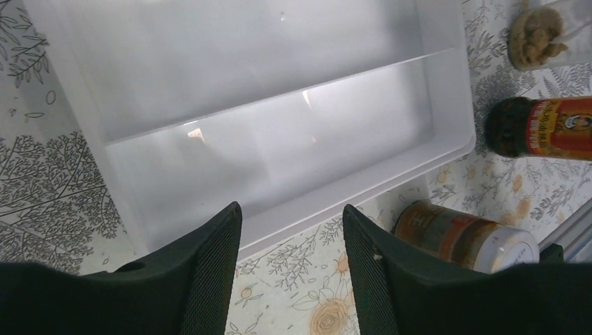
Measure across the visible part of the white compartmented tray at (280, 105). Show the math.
True size ~ 29.1 cm
Edges: (82, 129), (473, 129)
Size in the image = 473 - 82 = 391 px
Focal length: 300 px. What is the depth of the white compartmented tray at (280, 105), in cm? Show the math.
Depth = focal length * true size / size in the image = 300 * 29.1 / 391 = 22.3 cm
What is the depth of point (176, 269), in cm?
6.9
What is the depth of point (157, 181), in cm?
19.1
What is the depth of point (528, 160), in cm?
37.4
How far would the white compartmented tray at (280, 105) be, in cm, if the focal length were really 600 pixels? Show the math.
Depth = focal length * true size / size in the image = 600 * 29.1 / 391 = 44.7 cm
